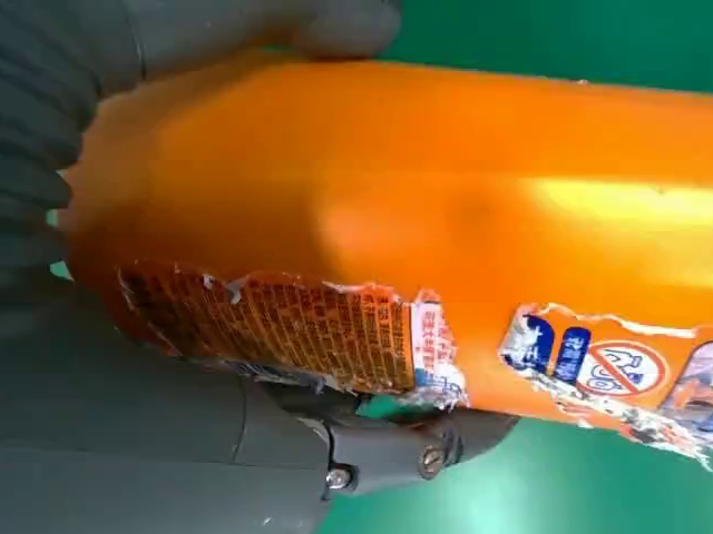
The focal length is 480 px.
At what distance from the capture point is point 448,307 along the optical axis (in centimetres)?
10.4

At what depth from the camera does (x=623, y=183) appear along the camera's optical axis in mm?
88

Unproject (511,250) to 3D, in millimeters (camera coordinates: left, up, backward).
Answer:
(-32, 3, -96)

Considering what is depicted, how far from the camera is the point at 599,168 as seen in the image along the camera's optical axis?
0.089 meters

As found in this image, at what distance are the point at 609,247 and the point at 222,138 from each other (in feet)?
0.279

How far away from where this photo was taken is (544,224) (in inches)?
3.62

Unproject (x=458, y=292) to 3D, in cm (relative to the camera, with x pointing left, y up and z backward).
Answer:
(-2.2, -0.5, -10.2)

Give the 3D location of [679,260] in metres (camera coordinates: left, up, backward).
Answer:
(-0.061, 0.001, -0.086)

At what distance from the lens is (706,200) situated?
8.4cm

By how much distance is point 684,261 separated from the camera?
0.282 ft

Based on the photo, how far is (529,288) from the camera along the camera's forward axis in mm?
97

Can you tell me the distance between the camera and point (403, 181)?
0.098 metres

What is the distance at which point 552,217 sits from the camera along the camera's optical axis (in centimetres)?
9.1

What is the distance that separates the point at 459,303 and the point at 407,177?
29 millimetres

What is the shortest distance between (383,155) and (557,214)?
0.121 feet
